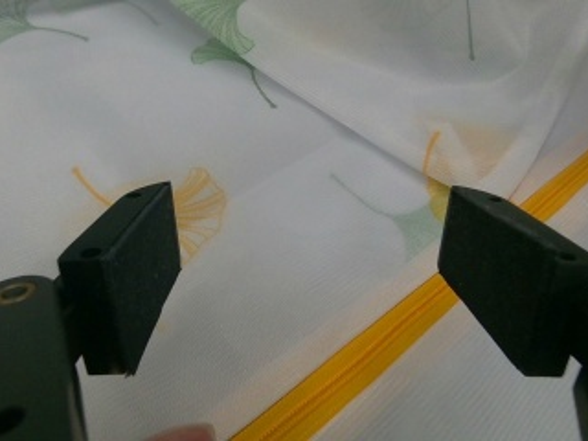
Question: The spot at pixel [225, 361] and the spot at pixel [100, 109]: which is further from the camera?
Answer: the spot at pixel [100, 109]

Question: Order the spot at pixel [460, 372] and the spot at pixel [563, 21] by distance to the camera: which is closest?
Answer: the spot at pixel [460, 372]

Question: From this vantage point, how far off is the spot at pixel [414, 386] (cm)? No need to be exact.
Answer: 12 centimeters

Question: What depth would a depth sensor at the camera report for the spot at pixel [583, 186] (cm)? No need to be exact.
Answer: 17 centimeters

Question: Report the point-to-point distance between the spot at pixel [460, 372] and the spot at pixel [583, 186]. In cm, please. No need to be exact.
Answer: 10 centimeters

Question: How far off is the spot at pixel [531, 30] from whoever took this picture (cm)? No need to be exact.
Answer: 22 centimeters

